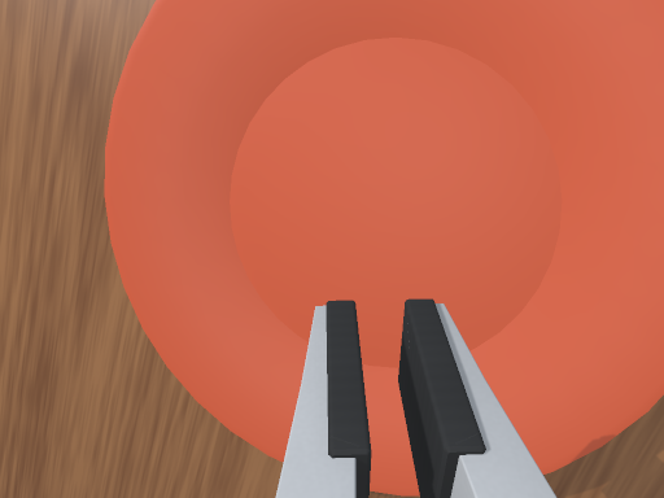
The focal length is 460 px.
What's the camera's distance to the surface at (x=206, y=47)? 15.4 centimetres, roughly.
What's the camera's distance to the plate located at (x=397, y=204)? 15.9 centimetres, roughly.
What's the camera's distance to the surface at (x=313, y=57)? 15.4 centimetres, roughly.
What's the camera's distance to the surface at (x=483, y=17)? 13.7 centimetres, roughly.
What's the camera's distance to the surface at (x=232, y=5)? 14.8 centimetres, roughly.
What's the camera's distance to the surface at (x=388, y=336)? 17.0 centimetres, roughly.
